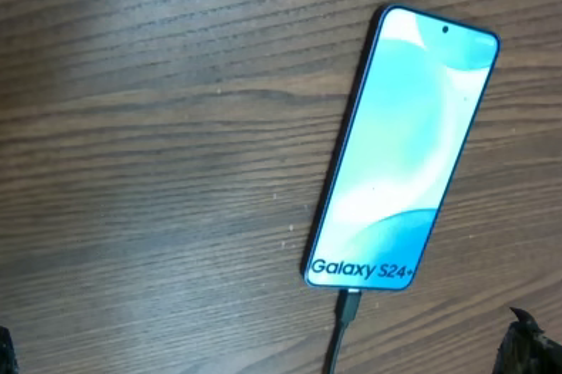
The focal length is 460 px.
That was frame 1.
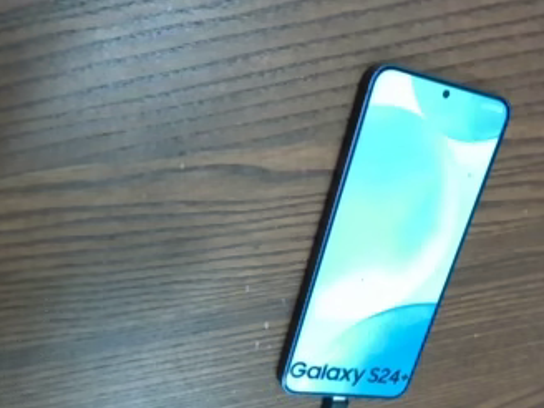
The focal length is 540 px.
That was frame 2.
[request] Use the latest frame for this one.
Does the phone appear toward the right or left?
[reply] right
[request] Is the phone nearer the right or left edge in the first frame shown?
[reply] right
